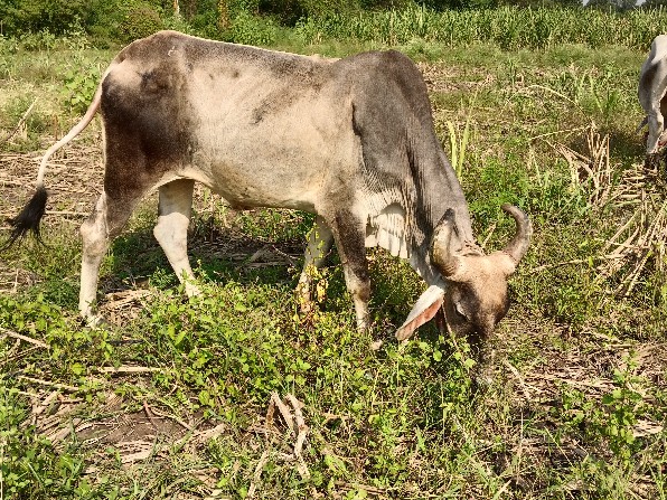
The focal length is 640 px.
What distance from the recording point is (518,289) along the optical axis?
5.31m

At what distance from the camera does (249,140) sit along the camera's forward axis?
4.66m

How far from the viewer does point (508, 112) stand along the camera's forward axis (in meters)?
9.89

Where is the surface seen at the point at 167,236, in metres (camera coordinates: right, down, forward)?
(-1.41, -0.11, 5.36)

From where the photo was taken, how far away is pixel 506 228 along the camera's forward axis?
590cm

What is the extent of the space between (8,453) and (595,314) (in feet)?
13.7

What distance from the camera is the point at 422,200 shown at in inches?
181

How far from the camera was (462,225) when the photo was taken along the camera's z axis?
4.42 meters

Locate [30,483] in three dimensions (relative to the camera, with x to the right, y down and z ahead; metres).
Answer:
(-1.49, 1.15, 3.14)

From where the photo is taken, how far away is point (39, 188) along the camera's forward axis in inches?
195

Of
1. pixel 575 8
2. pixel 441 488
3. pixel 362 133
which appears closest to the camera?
pixel 441 488

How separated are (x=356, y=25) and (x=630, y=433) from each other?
2123 centimetres

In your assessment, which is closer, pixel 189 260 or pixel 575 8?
pixel 189 260

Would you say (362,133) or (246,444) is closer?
(246,444)

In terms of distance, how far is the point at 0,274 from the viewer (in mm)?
5335

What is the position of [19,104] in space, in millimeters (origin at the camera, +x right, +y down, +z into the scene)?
(-5061, -2344, 10052)

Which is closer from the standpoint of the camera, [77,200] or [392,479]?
[392,479]

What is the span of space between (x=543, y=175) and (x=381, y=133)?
273cm

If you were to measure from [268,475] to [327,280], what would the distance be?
73.0 inches

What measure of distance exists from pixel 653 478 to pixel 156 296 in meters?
3.54

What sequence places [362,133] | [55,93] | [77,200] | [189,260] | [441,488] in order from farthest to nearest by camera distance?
[55,93], [77,200], [189,260], [362,133], [441,488]

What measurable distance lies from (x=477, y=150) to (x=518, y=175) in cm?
95

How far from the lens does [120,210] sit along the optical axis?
16.0 feet
